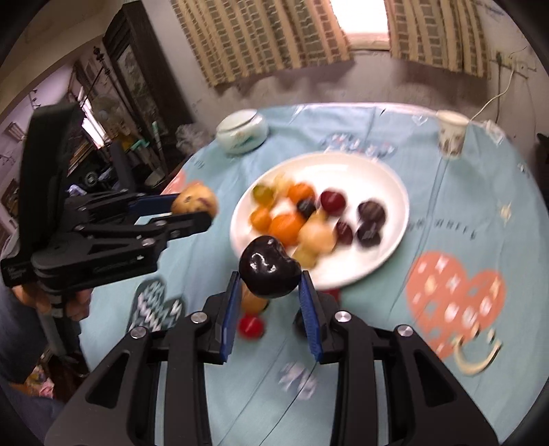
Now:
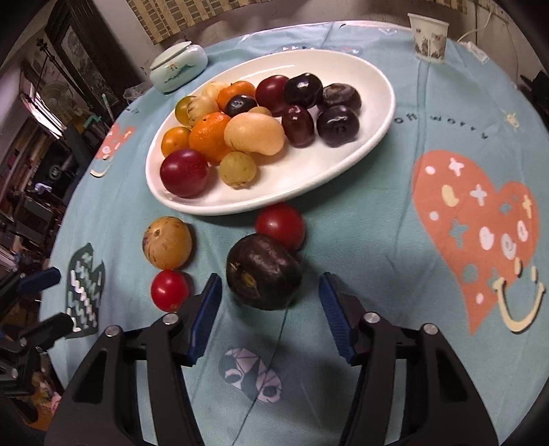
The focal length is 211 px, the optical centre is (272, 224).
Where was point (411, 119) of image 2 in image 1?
[419, 227]
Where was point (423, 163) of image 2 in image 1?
[419, 261]
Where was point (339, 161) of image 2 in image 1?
[365, 265]
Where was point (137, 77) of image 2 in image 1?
[189, 114]
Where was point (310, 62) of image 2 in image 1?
[355, 168]
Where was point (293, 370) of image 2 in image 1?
[322, 378]
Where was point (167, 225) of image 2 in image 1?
hidden
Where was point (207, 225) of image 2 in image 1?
hidden
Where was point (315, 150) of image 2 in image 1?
[352, 251]
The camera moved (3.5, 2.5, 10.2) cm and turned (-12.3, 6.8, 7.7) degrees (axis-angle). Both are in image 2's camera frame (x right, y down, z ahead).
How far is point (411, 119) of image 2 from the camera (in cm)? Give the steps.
Same point in image 1: (419, 227)
Lens distortion: too large to triangulate
Depth by eye: about 15.1 cm
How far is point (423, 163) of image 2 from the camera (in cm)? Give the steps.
Same point in image 1: (419, 261)
Lens distortion: too large to triangulate
Depth by eye: about 12.9 cm
